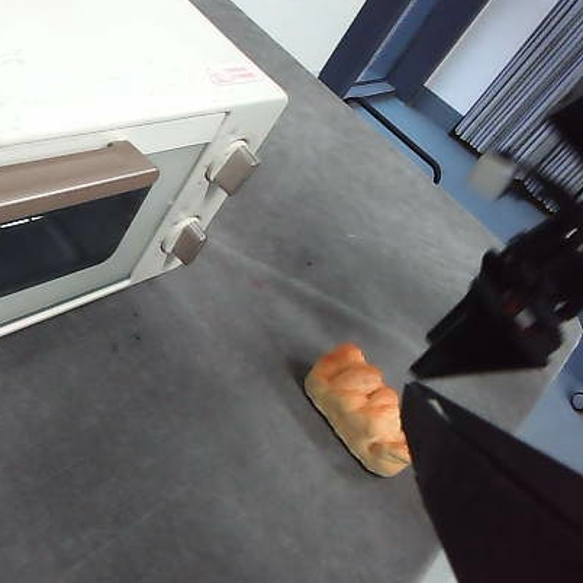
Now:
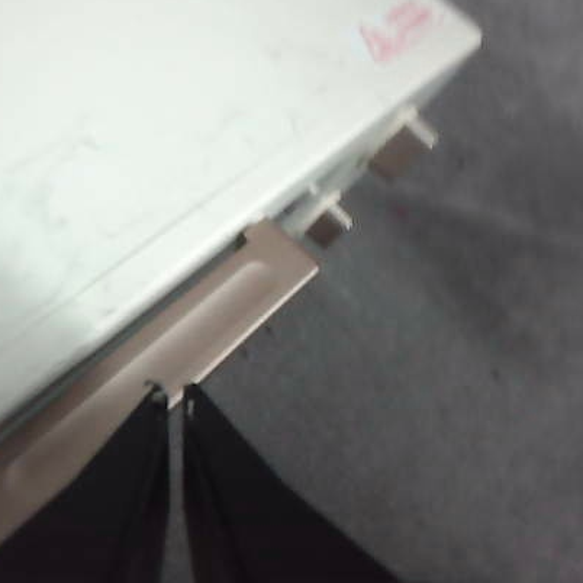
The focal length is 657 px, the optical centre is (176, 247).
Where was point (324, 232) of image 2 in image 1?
[186, 246]
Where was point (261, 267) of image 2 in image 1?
[118, 157]
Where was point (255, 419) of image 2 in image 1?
[116, 392]
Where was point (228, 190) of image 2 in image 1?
[104, 106]
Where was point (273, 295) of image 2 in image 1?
[124, 169]
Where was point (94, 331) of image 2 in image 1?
[6, 134]
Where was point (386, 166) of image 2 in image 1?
[227, 177]
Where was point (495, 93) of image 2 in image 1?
[341, 224]
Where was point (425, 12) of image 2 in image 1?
[252, 74]
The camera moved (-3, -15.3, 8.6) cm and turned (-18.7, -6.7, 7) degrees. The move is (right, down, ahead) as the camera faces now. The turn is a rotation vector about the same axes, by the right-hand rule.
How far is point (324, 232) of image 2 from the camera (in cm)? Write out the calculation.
Same point in image 1: (186, 246)
Lens distortion: small
With the camera's turn undone = (186, 246) rotated by (18.7, 6.7, -7) degrees = (253, 17)
Shift in y = 17 - 232 = -215 px
Pixels from centre = 17 - 247 = -230 px
Depth = (focal length · move down - pixels from centre · move ahead) / shift = (657 · (-15.3) - (-230) · 8.6) / (-215) = (-10052.1 - (-1978)) / (-215) = -8074.1 / (-215) = 37.6 cm
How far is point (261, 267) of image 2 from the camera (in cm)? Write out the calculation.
Same point in image 1: (118, 157)
Lens distortion: small
With the camera's turn undone = (118, 157) rotated by (18.7, 6.7, -7) degrees = (168, -75)
Shift in y = -75 - 267 = -342 px
Pixels from centre = -75 - 247 = -322 px
Depth = (focal length · move down - pixels from centre · move ahead) / shift = (657 · (-15.3) - (-322) · 8.6) / (-342) = (-10052.1 - (-2769.2)) / (-342) = -7282.9 / (-342) = 21.3 cm
